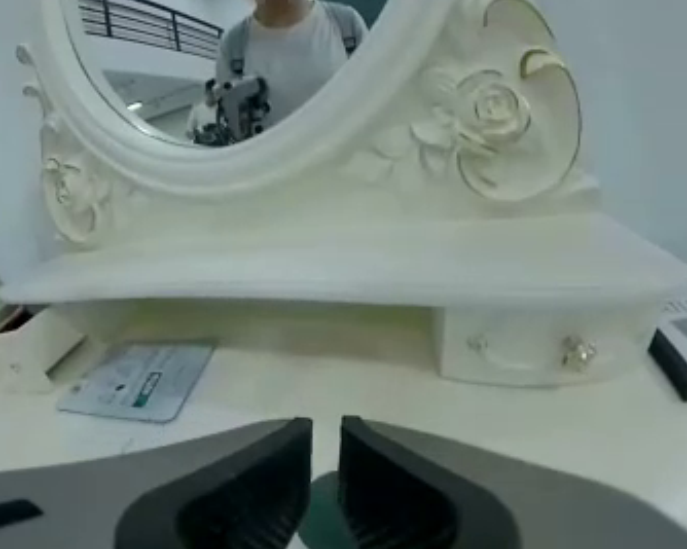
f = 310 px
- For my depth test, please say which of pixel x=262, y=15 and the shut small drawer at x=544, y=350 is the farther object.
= pixel x=262, y=15
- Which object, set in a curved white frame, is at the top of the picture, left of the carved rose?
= Mirror
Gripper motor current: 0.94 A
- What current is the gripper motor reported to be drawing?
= The gripper motor is drawing 0.94 A.
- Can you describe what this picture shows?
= A gripper points toward a cream-coloured dressing table with carved roses, a mirror reflecting a person, small drawers and a flat silvery packet.
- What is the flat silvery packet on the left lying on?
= The cream tabletop
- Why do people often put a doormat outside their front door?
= To wipe dirt off shoes
